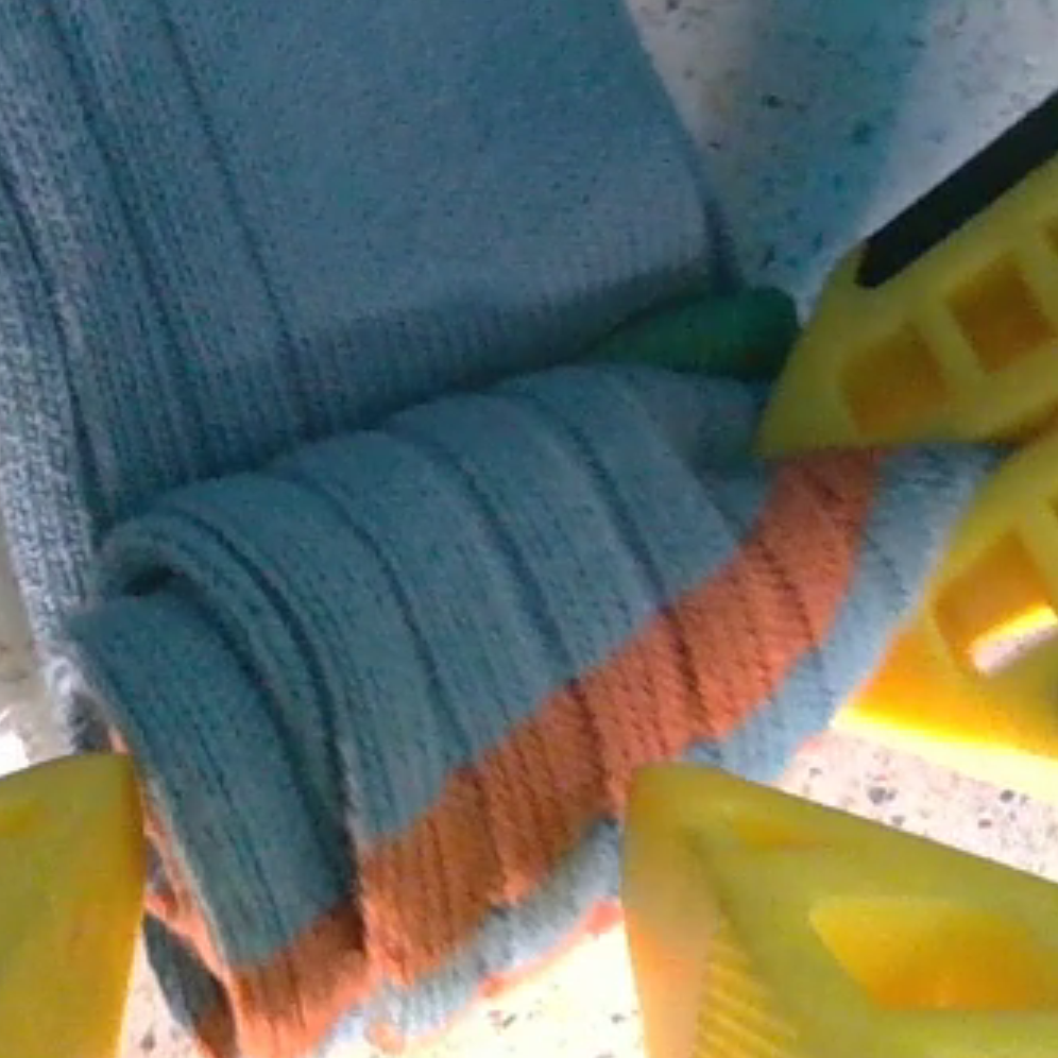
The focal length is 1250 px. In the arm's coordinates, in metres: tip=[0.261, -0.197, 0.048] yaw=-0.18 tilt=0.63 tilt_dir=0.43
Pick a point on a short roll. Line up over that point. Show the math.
Short roll: pixel (431, 664)
Where the gripper would land: (379, 826)
Error right in the picture ≈ 0.003 m
Error up in the picture ≈ 0.013 m
Picture right, in the arm's axes = (cos(yaw), sin(yaw)) = (cos(-0.18), sin(-0.18)) = (0.984, -0.179)
Picture up, in the arm's axes = (-sin(yaw), cos(yaw)) = (0.179, 0.984)
Move = error right × picture right + error up × picture up = 0.003 × (0.984, -0.179) + 0.013 × (0.179, 0.984) = (0.005, 0.012) m
Goal = tip + move = (0.261, -0.197) + (0.005, 0.012) = (0.266, -0.185) m
Length of the move = √(0.005² + 0.012²) = 0.013 m
Lined up before moving (within 0.02 m)? 0.013 < 0.02, so yes
